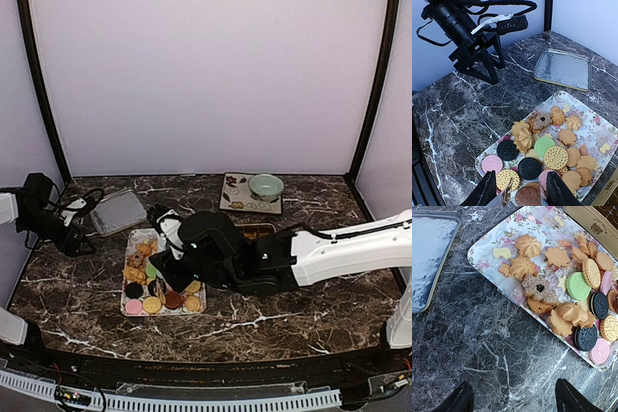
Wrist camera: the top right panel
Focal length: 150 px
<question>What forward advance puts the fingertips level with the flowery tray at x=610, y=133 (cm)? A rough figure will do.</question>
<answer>about 19 centimeters</answer>
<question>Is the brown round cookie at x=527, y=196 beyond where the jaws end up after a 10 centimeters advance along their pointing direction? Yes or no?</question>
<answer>no</answer>
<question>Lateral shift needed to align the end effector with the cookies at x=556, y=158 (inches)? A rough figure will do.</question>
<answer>3 inches to the right</answer>
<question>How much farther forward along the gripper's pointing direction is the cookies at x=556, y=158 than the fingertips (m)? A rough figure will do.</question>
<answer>about 0.13 meters</answer>
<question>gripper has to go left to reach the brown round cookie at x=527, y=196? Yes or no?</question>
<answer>no</answer>
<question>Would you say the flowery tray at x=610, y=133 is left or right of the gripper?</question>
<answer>right</answer>
